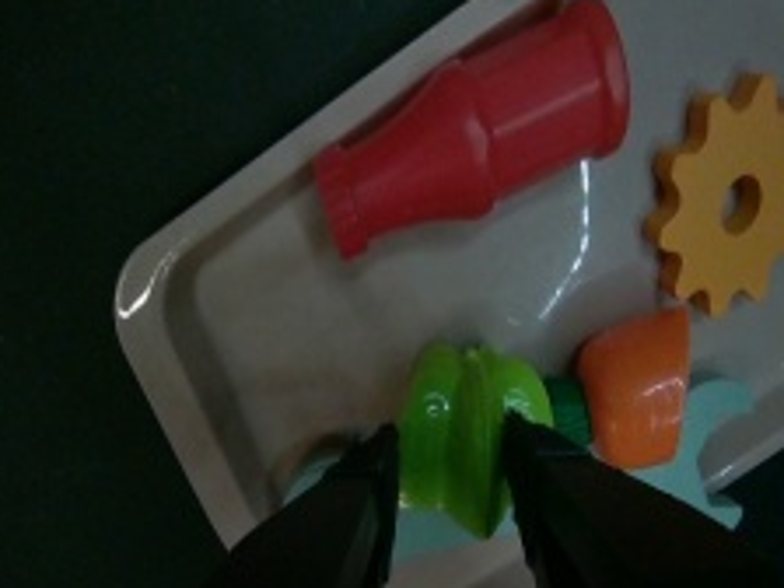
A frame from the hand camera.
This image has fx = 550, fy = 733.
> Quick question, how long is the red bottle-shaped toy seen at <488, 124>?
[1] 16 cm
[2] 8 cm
2
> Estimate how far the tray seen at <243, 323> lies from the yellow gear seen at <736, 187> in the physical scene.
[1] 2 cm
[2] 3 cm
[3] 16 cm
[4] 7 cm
3
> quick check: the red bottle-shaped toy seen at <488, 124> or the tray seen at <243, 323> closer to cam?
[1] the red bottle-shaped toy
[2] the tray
1
